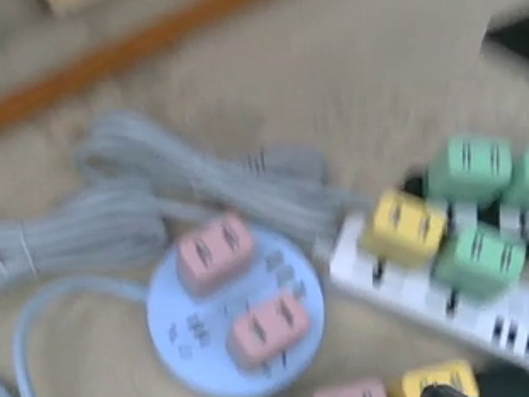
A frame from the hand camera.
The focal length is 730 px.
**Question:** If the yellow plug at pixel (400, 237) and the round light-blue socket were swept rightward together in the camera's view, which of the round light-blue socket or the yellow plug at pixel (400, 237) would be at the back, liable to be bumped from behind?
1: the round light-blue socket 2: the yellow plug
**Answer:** 1

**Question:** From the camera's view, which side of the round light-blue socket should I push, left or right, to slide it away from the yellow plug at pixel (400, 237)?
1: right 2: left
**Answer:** 1

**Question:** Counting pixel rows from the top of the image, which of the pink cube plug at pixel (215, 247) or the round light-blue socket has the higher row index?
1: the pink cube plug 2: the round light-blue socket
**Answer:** 2

